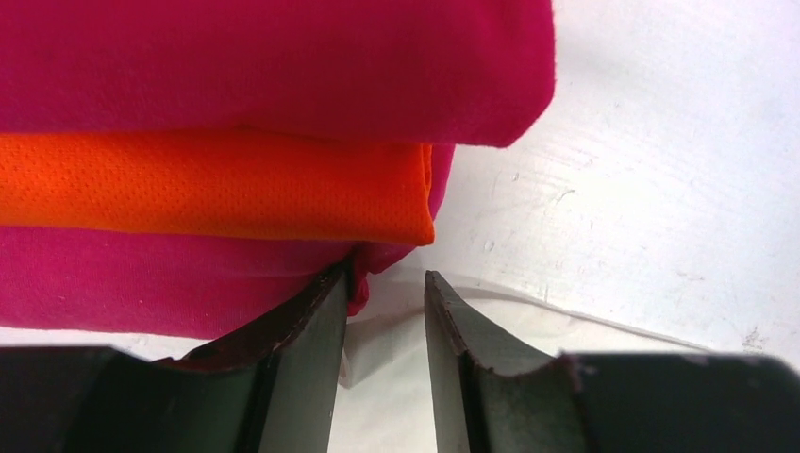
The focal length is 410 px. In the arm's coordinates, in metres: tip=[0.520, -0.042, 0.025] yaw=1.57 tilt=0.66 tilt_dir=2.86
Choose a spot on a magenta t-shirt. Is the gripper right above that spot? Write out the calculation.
Magenta t-shirt: pixel (264, 57)
Going straight down, the gripper lands at: (381, 272)
Offset right in the picture ≈ -0.031 m
Offset up in the picture ≈ 0.066 m
Picture right, in the arm's axes = (cos(yaw), sin(yaw)) = (cos(1.57), sin(1.57)) = (0.001, 1.000)
Picture up, in the arm's axes = (-sin(yaw), cos(yaw)) = (-1.000, 0.001)
Move = offset right · picture right + offset up · picture up = -0.031 · (0.001, 1.000) + 0.066 · (-1.000, 0.001) = (-0.066, -0.031) m
Goal = tip + move = (0.520, -0.042) + (-0.066, -0.031) = (0.454, -0.073) m
Length of the move = √((-0.066)² + (-0.031)²) = 0.073 m
Lined up (within 0.02 m)? 0.073 ≥ 0.02, so no
